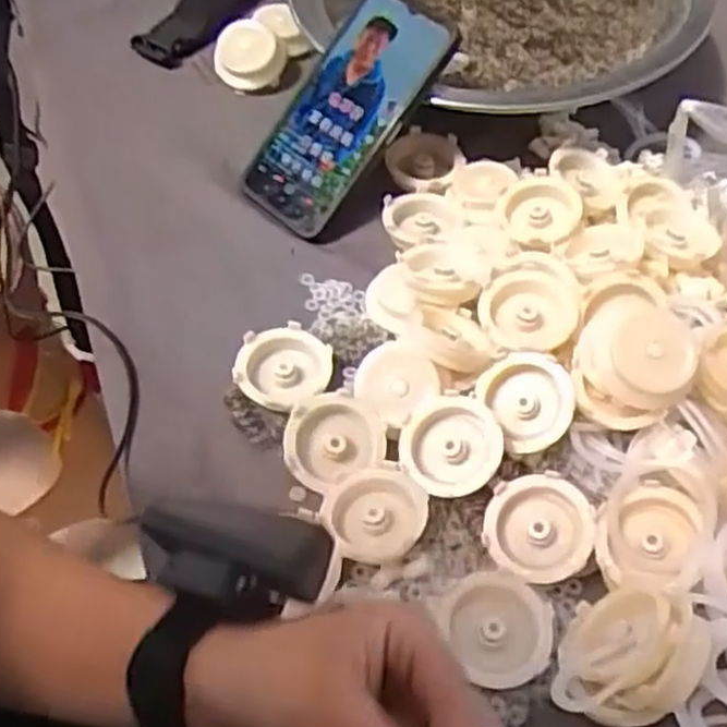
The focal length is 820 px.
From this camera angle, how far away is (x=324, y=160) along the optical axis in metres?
0.550

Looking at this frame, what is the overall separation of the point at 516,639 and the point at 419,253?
9.33 inches

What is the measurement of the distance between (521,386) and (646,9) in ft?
1.163

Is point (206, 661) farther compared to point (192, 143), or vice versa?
point (192, 143)

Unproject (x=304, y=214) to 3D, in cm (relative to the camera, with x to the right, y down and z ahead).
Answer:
(-3.8, -9.7, 54.9)

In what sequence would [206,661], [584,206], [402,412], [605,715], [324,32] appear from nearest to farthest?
[206,661], [605,715], [402,412], [584,206], [324,32]

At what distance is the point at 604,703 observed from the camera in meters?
0.354

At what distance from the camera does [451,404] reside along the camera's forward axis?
1.445ft

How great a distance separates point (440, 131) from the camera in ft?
1.974

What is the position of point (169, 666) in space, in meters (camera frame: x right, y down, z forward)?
(-0.068, 0.107, 0.286)

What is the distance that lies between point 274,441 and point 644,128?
39.6cm

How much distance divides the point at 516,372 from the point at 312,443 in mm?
117

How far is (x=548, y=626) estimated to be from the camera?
0.375 metres

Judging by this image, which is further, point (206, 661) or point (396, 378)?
point (396, 378)

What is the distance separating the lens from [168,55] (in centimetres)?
66.3

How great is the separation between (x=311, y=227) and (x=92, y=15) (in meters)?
0.342

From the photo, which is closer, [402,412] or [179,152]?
[402,412]

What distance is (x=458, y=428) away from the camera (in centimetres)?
43.6

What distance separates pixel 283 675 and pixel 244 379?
232 millimetres

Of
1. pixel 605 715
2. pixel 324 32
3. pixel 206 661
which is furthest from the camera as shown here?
pixel 324 32

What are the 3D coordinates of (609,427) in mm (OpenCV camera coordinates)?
(131, 34, 434)

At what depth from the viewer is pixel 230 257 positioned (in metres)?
0.543

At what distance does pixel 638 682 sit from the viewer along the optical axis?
1.116 ft
